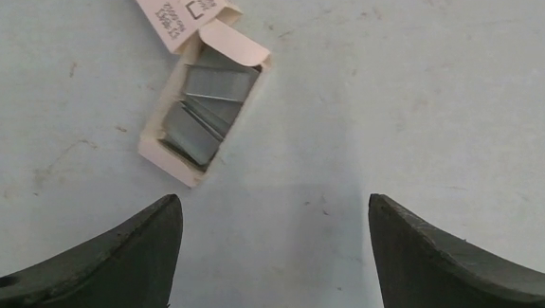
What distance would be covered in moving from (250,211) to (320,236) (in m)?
0.03

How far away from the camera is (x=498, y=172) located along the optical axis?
0.507 feet

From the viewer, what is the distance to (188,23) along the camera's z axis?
158mm

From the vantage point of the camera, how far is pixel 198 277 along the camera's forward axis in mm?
188

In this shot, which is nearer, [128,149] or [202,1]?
[202,1]

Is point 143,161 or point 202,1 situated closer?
point 202,1

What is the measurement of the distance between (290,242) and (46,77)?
0.460 ft

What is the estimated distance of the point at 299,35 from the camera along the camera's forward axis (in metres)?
0.17

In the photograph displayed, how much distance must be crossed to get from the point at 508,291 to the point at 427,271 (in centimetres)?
2.8

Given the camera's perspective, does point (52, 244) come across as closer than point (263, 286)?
No

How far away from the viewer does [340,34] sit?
0.536ft

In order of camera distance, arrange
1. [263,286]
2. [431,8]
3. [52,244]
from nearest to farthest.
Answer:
[431,8] < [263,286] < [52,244]

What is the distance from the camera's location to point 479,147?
0.15m

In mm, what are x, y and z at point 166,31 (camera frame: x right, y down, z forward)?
(-42, -48, 161)

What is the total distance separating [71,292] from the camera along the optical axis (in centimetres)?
7.1

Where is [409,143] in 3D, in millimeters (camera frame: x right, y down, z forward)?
(55, -4, 161)

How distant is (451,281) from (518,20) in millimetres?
117

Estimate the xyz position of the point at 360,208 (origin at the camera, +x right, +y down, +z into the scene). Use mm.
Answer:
(36, 23, 168)

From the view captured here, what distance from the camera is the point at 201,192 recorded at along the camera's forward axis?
0.18 meters

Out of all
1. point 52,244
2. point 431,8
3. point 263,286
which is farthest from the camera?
point 52,244

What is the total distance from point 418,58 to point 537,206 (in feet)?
0.24

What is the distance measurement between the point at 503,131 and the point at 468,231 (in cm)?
4.1

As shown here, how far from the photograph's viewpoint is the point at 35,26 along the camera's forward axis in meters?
0.20
